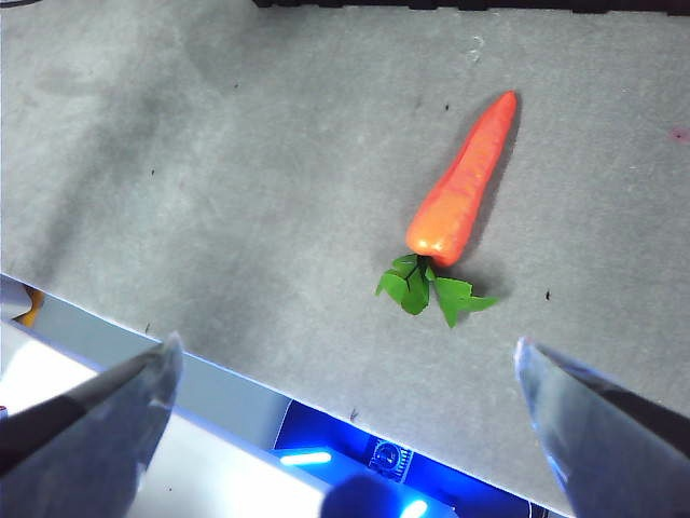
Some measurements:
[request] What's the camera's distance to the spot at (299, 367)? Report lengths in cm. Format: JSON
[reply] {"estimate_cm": 39.2}
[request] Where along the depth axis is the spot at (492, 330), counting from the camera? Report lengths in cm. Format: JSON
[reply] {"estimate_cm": 34.2}
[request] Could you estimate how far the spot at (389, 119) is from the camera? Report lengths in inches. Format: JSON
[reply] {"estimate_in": 16.1}
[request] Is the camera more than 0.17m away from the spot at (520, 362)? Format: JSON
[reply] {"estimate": false}
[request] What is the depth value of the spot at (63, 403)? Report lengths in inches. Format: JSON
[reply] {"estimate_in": 3.6}
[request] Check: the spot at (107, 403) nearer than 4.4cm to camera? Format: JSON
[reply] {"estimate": false}
